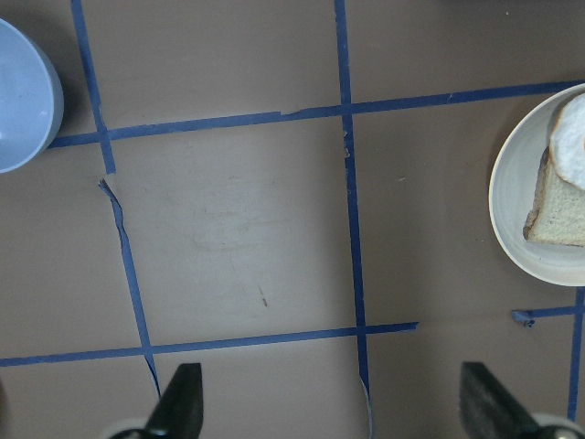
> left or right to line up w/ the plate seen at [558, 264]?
right
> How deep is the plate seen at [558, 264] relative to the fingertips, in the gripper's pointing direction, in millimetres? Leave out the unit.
281
